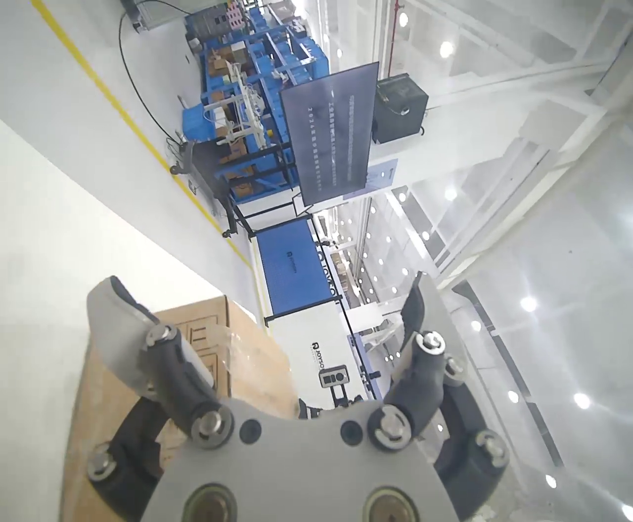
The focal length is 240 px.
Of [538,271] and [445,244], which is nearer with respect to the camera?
[538,271]

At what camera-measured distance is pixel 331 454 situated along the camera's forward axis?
0.169 feet

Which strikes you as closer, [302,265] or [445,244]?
[302,265]

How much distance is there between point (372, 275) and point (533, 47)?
4.983 m

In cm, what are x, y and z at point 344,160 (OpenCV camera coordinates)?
(46.3, -115.7, 260.1)

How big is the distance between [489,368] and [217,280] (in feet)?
17.915

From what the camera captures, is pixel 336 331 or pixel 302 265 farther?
pixel 302 265

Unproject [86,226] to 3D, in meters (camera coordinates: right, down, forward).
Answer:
(-0.270, -0.049, 0.282)

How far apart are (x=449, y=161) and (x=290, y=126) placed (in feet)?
9.116

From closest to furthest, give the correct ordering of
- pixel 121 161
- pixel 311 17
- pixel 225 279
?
pixel 121 161 → pixel 225 279 → pixel 311 17

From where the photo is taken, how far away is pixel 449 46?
137.70 inches

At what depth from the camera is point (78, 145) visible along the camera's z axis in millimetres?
1064

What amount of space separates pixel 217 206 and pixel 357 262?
414.1cm

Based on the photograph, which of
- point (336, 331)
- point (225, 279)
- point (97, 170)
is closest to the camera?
point (97, 170)

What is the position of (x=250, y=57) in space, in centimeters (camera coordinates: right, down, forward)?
(-84.2, -339.2, 369.8)

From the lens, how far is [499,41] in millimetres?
2943

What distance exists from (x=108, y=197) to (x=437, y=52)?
205.18 inches

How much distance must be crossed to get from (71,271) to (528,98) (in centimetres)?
501.1

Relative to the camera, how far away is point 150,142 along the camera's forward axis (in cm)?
176.9

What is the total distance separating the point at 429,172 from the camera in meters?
3.684

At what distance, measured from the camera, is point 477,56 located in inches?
126.96

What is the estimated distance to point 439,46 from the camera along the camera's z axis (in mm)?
3609

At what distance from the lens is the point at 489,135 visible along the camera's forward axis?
325.1 centimetres
